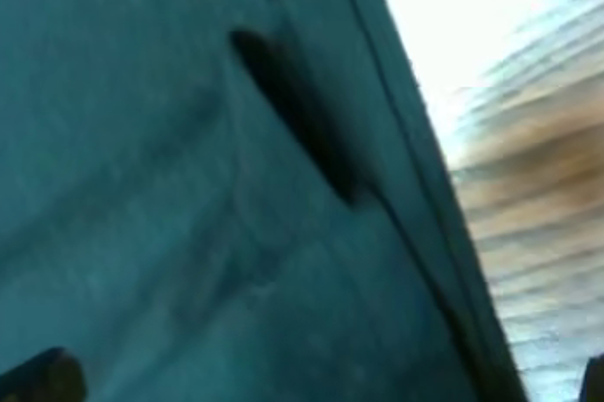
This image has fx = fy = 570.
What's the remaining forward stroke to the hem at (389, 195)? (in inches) 2.2
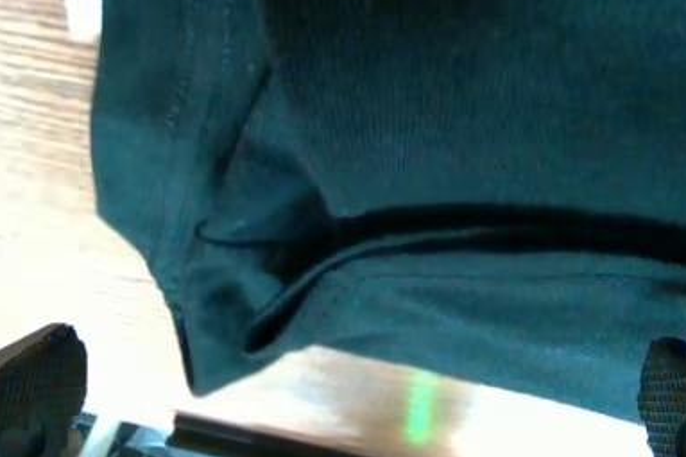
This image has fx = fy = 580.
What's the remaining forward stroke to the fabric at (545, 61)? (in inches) 1.0
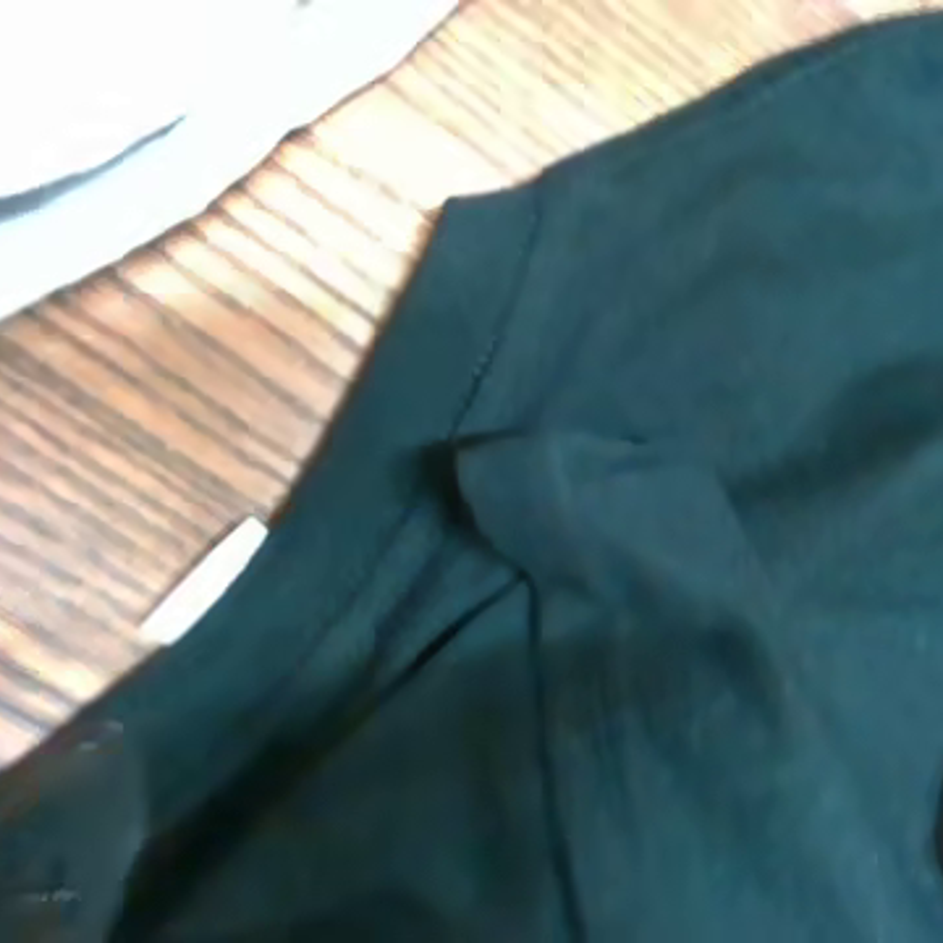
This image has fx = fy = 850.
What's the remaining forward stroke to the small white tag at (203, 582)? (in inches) 2.3
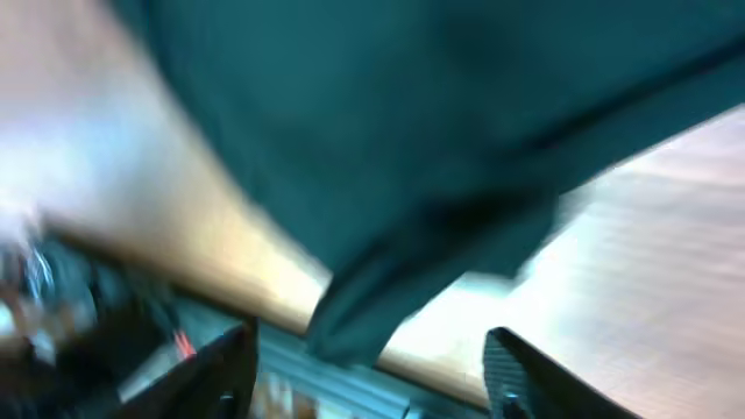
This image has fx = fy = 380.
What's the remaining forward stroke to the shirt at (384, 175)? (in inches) 5.1
